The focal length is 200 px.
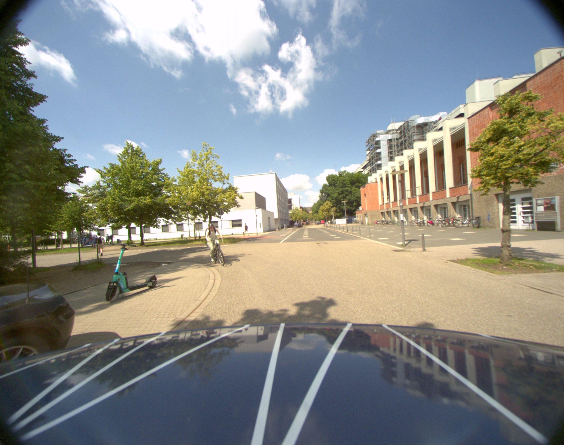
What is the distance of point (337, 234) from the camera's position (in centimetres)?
2116

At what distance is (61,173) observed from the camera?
804 cm

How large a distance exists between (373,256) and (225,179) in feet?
49.5

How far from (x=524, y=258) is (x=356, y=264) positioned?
5175 mm

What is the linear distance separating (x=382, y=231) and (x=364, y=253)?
42.2 feet

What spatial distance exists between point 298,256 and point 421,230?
1485cm

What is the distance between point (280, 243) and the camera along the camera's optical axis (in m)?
15.7

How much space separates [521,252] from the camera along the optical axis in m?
7.12

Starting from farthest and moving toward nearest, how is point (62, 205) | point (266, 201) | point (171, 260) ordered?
1. point (266, 201)
2. point (171, 260)
3. point (62, 205)

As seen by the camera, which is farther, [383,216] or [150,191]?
[383,216]

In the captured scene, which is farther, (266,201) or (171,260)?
(266,201)

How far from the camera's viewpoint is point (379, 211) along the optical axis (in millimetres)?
42035

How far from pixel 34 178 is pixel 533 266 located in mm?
15235

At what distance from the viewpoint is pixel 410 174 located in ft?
111

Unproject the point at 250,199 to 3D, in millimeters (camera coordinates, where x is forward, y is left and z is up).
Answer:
(39244, 6553, 5052)

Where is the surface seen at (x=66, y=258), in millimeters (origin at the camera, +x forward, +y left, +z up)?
(15227, 16693, -2626)

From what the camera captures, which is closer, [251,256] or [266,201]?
[251,256]

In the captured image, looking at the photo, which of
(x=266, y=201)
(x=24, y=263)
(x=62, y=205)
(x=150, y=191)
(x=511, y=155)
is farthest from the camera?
(x=266, y=201)

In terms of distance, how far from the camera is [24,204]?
19.8 ft

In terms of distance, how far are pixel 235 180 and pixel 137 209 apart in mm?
41728

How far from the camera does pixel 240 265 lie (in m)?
8.04

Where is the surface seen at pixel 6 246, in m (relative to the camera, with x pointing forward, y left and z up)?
(6.46, 9.02, -0.70)

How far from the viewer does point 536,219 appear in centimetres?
1123
